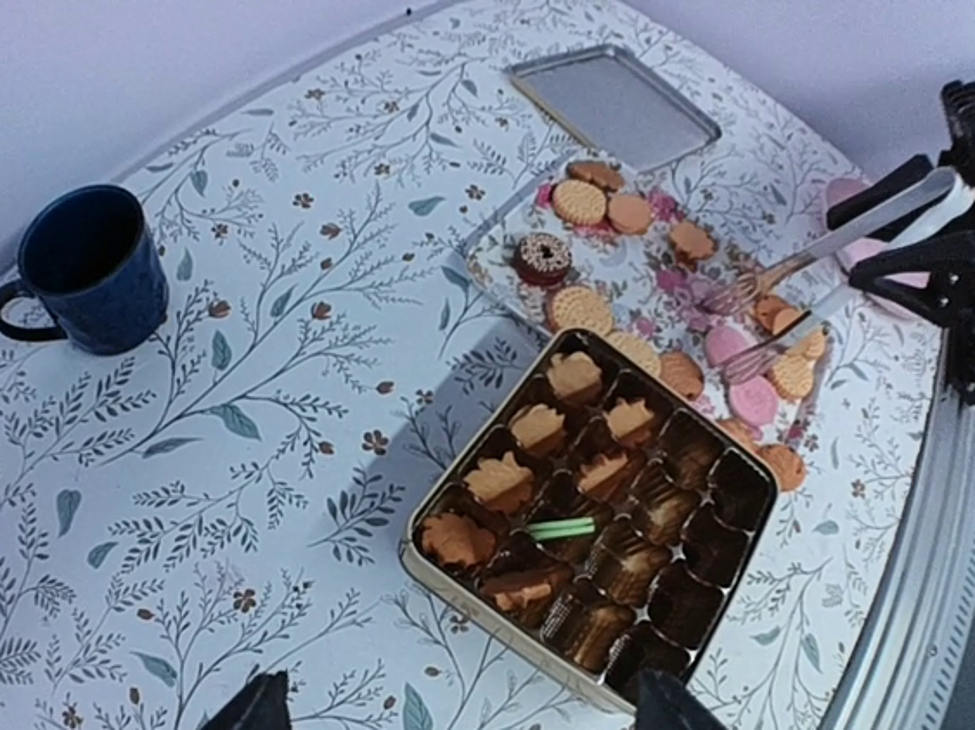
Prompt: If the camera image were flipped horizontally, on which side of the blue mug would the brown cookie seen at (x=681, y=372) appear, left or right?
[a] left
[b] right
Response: a

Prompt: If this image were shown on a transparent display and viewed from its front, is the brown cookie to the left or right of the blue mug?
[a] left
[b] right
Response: b

